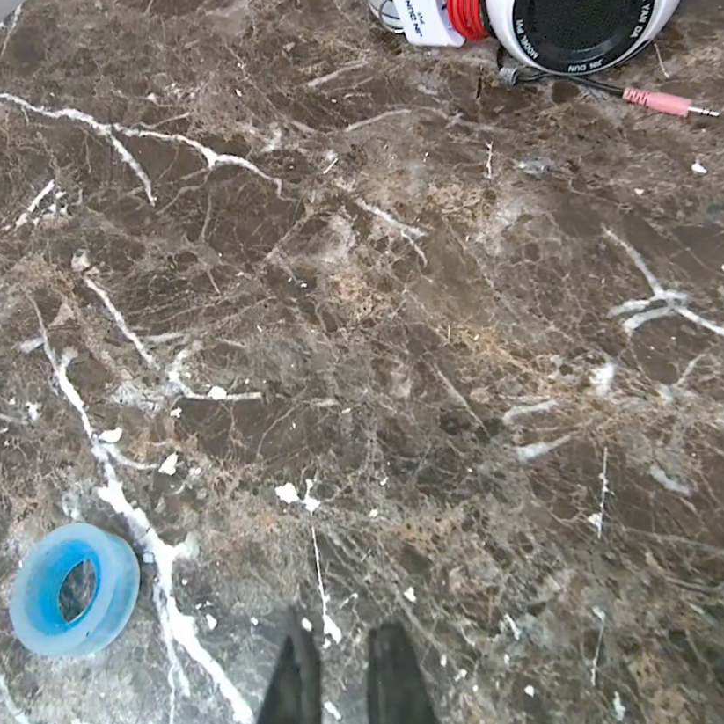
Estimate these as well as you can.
If the small blue tape roll located at 53,633 were nudged slightly to the left from the camera's view, would the small blue tape roll located at 53,633 and the pink plug located at 662,102 end up closer together or further apart? further apart
If paper is unrolled rightward across the image from beyond both, which of the pink plug located at 662,102 or the small blue tape roll located at 53,633 vanishes under it second? the pink plug
